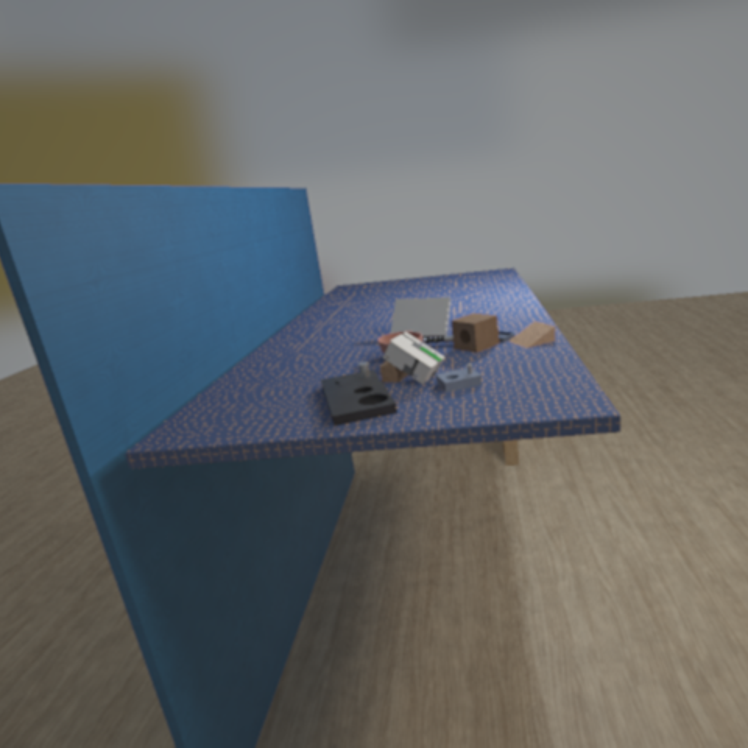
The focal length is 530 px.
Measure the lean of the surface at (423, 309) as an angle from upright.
About 40°
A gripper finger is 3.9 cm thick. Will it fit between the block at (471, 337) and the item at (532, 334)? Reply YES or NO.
NO
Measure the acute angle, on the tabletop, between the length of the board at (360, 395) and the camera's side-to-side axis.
About 79°
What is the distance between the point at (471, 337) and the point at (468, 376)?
About 21.0 cm
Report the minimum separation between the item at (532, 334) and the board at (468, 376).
About 20.0 cm
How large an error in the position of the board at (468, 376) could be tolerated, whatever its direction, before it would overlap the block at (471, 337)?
About 15.2 cm
